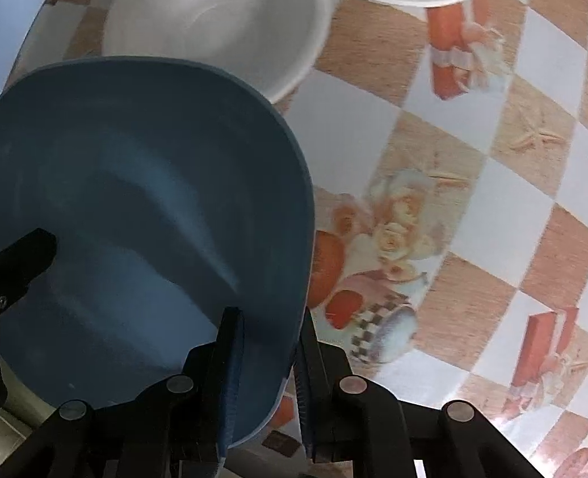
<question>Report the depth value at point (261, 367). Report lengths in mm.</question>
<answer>123</answer>
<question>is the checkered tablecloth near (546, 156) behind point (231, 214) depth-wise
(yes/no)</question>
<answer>Yes.</answer>
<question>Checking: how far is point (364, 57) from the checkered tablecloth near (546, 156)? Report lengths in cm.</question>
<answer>14.0</answer>
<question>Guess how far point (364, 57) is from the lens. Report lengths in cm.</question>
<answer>19.2</answer>
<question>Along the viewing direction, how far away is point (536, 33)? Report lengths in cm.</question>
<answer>17.5</answer>
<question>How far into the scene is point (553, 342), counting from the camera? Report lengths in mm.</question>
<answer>203</answer>
